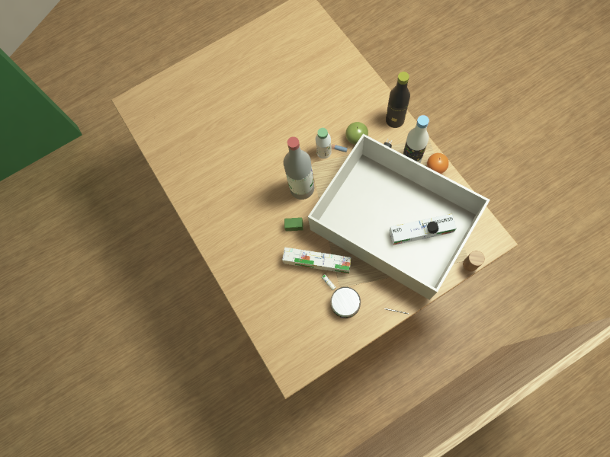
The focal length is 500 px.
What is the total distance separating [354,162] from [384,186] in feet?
0.39

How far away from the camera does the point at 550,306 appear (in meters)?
2.12

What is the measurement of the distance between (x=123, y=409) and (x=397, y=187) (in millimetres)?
1508

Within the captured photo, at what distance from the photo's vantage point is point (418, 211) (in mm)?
1484

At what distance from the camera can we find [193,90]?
66.00 inches

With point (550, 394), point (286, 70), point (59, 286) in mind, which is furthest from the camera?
point (59, 286)

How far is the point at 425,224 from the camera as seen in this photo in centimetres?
143.1

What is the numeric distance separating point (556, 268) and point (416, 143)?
117.9 cm

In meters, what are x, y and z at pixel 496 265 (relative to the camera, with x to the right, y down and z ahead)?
(0.846, 0.163, 2.191)

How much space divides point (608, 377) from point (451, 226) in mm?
1176

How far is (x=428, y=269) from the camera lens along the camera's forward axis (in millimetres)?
1428

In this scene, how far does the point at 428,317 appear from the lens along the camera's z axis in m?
2.14

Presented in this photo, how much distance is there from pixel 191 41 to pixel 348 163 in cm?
165.1

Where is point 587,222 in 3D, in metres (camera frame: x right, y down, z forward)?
(1.263, -0.026, 2.222)

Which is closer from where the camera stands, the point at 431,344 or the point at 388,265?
the point at 388,265

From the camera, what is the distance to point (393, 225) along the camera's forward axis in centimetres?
147.6

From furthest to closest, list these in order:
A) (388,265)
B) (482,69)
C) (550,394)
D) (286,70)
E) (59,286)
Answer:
(482,69)
(59,286)
(550,394)
(286,70)
(388,265)

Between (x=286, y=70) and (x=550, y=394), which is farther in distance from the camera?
(x=550, y=394)

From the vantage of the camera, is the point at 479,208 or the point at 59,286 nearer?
the point at 479,208

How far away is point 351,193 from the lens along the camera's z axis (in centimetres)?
151.8

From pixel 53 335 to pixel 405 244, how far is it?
1.68 metres

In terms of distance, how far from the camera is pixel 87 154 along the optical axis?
2510mm

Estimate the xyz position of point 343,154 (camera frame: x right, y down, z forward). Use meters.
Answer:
(0.121, -0.231, 1.562)
